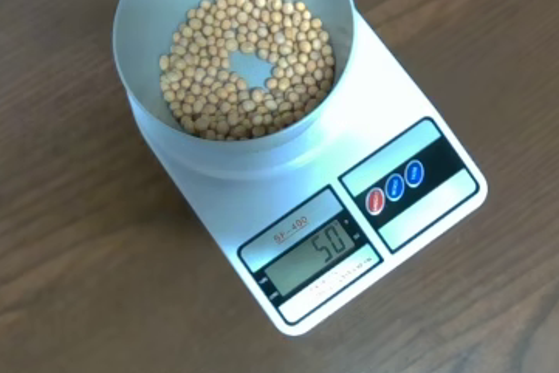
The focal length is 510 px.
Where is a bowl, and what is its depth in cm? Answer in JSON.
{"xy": [231, 124], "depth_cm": 26.7}
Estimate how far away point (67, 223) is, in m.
0.32
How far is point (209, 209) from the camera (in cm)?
29.1
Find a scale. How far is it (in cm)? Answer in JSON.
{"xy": [421, 226], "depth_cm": 29.9}
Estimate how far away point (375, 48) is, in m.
0.31
